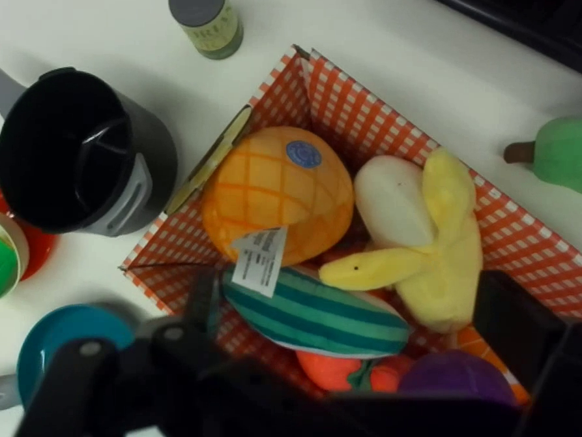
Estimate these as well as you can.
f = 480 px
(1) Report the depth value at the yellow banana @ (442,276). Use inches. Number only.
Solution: 11.0
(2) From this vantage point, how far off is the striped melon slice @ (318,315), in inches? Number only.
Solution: 10.8
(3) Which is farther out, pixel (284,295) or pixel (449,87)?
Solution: pixel (449,87)
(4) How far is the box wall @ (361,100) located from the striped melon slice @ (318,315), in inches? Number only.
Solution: 5.0
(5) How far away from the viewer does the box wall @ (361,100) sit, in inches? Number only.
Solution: 11.1
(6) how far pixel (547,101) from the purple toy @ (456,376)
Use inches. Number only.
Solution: 8.7
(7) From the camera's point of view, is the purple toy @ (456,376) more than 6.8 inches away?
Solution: Yes.
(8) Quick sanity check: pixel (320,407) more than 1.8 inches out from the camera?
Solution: Yes.
